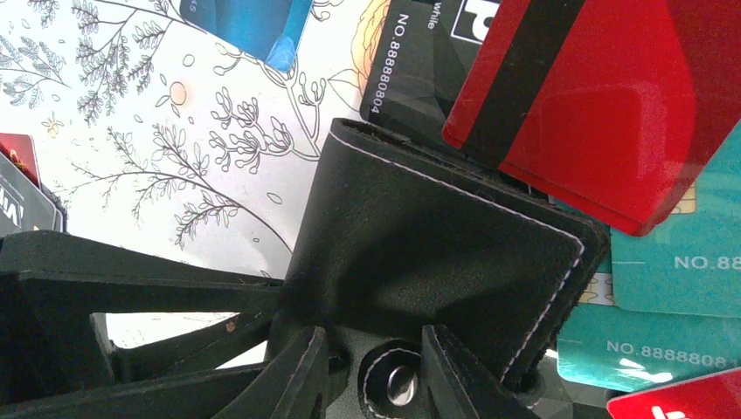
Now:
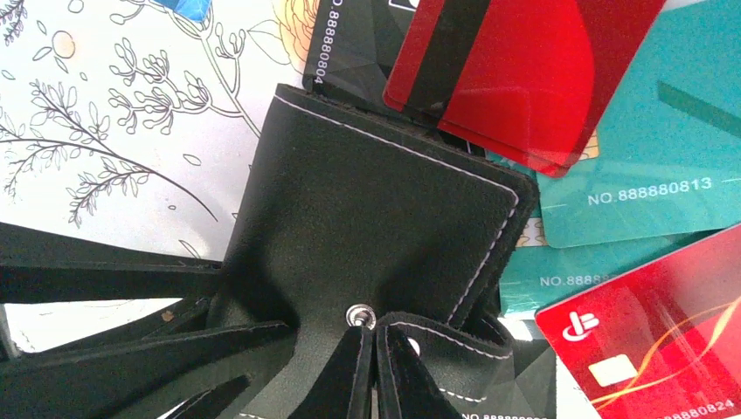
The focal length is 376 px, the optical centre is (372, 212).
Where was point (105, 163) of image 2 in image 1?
[204, 196]
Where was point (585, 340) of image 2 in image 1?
out of view
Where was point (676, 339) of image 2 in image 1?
out of view
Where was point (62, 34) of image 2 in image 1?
[177, 84]
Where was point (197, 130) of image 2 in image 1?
[280, 171]
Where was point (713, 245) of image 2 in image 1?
out of view
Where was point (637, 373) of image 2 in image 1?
out of view
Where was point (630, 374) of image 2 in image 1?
out of view
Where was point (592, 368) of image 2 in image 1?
out of view
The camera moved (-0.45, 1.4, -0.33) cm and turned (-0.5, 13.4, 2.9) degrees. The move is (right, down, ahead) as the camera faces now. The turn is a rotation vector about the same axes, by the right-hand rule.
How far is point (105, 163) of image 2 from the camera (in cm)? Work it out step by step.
Match in image 1: (204, 196)
Lens distortion: small
With the camera's turn undone = (204, 196) rotated by (0.5, -13.4, -2.9) degrees = (83, 202)
Parallax in y = 202 - 163 = 39 px
Pixels from centre = 202 - 212 = -10 px
Depth = (focal length * move down - pixels from centre * move ahead) / parallax = (376 * 1.4 - (-10) * (-0.33)) / 39 = (526.4 - 3.3) / 39 = 523.1 / 39 = 13.4 cm
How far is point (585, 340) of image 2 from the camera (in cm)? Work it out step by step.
Match in image 1: out of view, so can't triangulate
Estimated depth ≈ 11.0 cm
